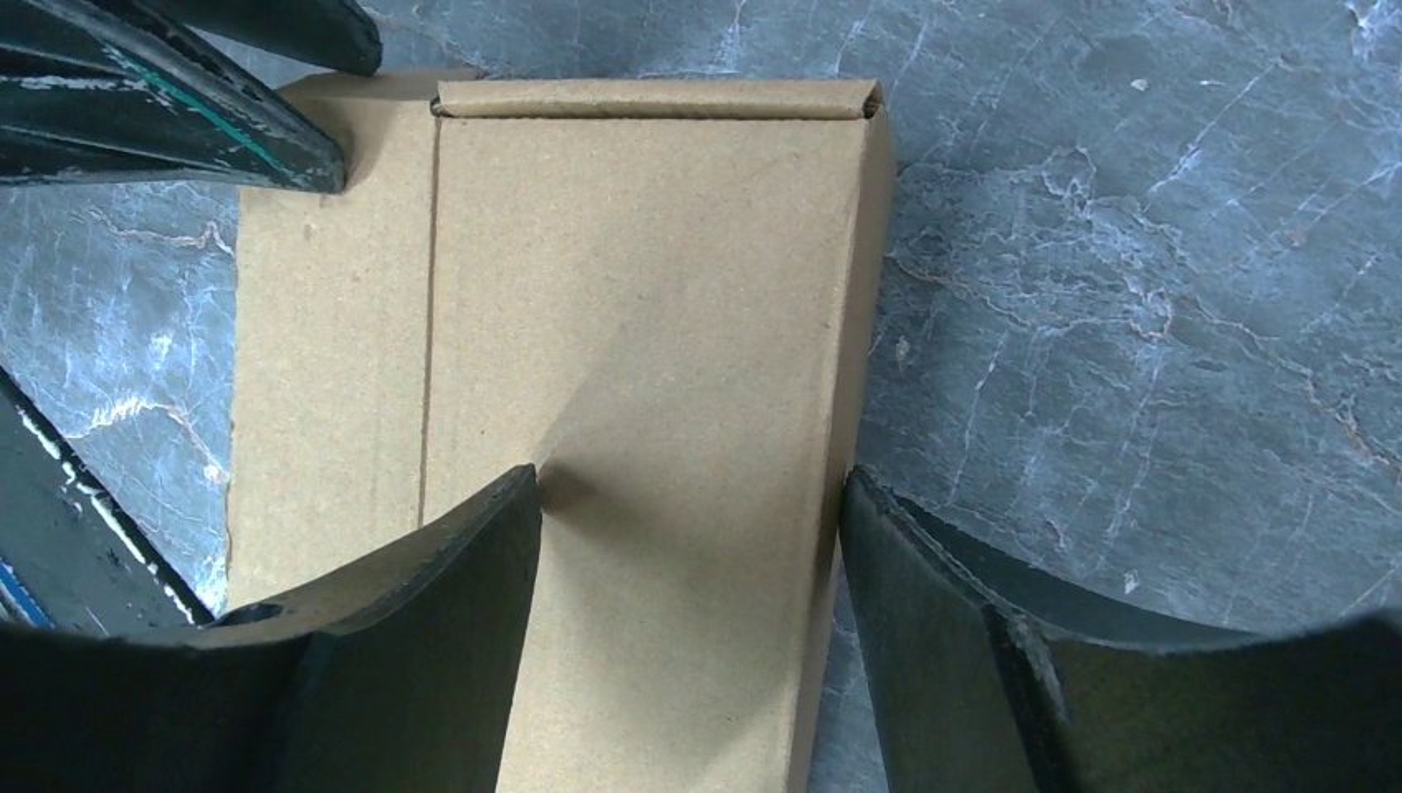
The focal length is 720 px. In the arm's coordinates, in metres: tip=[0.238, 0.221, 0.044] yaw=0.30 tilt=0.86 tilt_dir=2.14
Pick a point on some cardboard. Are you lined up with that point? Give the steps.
Cardboard: pixel (571, 298)
Going straight down, the gripper lands at: (689, 479)
Gap right in the image: about -0.021 m
Gap up in the image: about 0.037 m
Image right, in the arm's axes = (cos(yaw), sin(yaw)) = (cos(0.30), sin(0.30)) = (0.955, 0.296)
Image up, in the arm's axes = (-sin(yaw), cos(yaw)) = (-0.296, 0.955)
Move = gap right * image right + gap up * image up = -0.021 * (0.955, 0.296) + 0.037 * (-0.296, 0.955) = (-0.031, 0.029) m
Target = tip + move = (0.238, 0.221) + (-0.031, 0.029) = (0.207, 0.250) m
Length of the move = sqrt((-0.031)^2 + 0.029^2) = 0.042 m
Lined up (within 0.02 m)? 0.042 >= 0.02, so no
